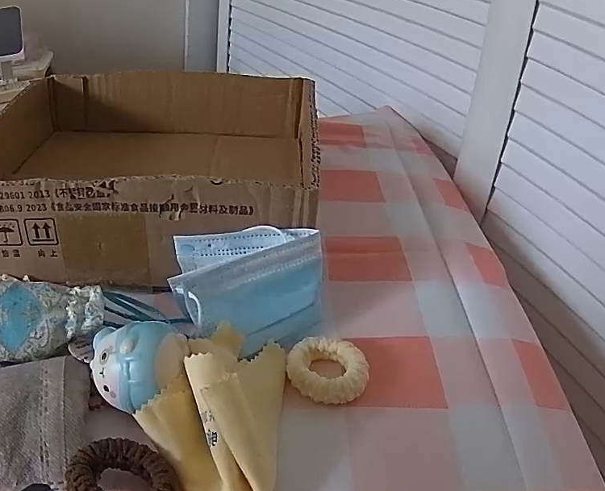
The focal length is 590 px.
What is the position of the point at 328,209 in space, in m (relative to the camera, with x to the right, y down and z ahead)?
(0.021, -0.029, 0.473)

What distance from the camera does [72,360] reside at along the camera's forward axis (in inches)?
11.34

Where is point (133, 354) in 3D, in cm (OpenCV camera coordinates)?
(-7.6, 4.8, 26.1)

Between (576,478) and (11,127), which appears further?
(11,127)

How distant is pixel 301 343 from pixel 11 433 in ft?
0.517

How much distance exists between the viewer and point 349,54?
2.533 ft

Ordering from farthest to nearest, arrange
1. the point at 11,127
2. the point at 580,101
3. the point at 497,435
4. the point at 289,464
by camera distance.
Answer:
1. the point at 11,127
2. the point at 580,101
3. the point at 497,435
4. the point at 289,464

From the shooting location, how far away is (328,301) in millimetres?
372

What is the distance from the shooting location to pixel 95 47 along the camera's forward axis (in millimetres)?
1085

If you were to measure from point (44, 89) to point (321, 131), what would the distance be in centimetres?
27.2

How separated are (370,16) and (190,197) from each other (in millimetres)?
484

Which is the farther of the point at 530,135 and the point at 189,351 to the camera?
the point at 530,135

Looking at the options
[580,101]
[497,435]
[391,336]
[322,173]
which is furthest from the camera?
[322,173]

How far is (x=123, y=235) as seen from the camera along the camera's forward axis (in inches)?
13.52

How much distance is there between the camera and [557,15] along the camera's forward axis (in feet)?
1.393

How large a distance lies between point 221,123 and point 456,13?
26.6cm

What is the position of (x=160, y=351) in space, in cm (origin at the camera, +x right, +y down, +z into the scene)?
(-6.4, 4.8, 26.5)

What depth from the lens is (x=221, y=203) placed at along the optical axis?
13.17 inches

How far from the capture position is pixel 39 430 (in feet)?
0.818

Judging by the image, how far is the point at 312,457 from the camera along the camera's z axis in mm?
269

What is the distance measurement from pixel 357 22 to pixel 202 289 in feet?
1.806

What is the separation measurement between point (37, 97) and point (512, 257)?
1.492ft

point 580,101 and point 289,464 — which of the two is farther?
point 580,101
